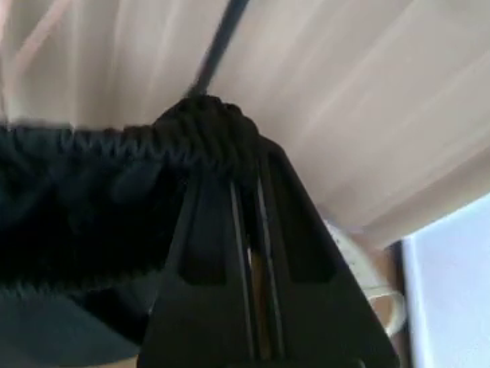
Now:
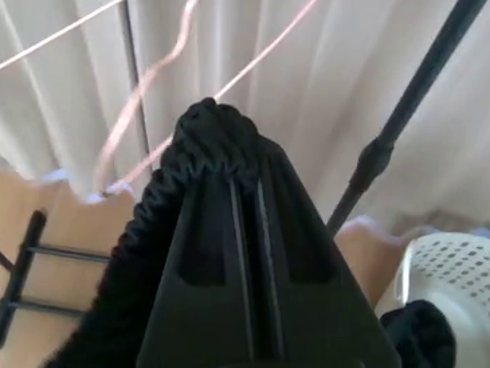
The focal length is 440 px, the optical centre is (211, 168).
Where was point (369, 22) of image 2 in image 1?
out of view
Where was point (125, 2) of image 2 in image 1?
out of view
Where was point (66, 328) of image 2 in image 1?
out of view
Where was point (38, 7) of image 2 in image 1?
out of view
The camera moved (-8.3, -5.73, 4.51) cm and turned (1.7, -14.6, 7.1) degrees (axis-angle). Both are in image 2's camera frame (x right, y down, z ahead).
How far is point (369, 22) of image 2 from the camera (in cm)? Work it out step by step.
In image 1: out of view, so can't triangulate
Estimated depth ≈ 71.8 cm
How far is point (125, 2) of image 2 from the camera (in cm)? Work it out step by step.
In image 1: out of view, so can't triangulate
Estimated depth ≈ 72.1 cm
